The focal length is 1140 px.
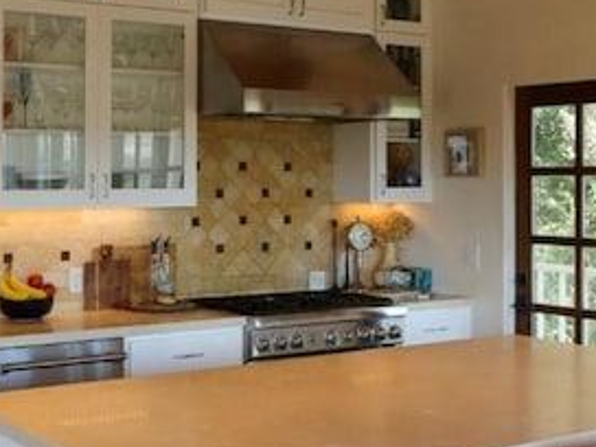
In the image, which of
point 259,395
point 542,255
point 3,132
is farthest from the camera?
point 542,255

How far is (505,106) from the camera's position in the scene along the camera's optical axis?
5666 millimetres

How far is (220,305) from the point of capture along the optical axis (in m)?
5.38

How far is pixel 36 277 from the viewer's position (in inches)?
199

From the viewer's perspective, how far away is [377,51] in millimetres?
5745

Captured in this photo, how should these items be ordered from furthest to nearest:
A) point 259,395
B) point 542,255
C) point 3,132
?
point 542,255, point 3,132, point 259,395

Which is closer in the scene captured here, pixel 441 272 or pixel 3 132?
pixel 3 132

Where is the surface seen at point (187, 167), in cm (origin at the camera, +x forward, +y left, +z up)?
(524, 50, 25)

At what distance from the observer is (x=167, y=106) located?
204 inches

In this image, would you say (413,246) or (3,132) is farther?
(413,246)

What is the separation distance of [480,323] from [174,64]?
202cm

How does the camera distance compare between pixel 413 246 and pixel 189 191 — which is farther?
pixel 413 246

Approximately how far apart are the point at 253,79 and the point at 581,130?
156 cm

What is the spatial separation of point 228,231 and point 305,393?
2.70 meters

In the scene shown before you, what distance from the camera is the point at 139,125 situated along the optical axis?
5.11m

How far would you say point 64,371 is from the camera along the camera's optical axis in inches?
178

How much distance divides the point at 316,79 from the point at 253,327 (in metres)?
1.16

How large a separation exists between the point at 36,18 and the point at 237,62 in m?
0.88

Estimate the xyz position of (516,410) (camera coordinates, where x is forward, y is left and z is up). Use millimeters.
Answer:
(2939, -569, -488)

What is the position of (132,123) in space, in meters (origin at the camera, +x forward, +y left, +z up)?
(5.09, 0.73, 0.44)

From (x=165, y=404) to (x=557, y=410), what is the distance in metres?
1.04

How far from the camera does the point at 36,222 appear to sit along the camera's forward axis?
517cm

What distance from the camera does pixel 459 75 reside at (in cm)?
595
